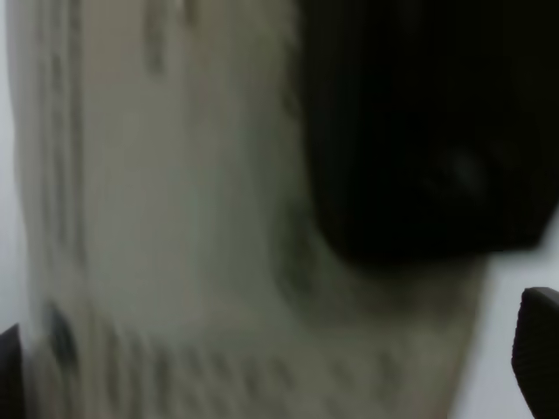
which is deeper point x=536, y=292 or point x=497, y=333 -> point x=497, y=333
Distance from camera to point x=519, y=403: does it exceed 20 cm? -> yes
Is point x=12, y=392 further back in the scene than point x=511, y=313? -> no
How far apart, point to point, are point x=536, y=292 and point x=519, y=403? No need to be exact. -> 26 cm
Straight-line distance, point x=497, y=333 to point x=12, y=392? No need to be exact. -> 32 cm
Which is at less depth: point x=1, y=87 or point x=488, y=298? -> point x=488, y=298
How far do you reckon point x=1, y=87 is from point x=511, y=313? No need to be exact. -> 41 cm
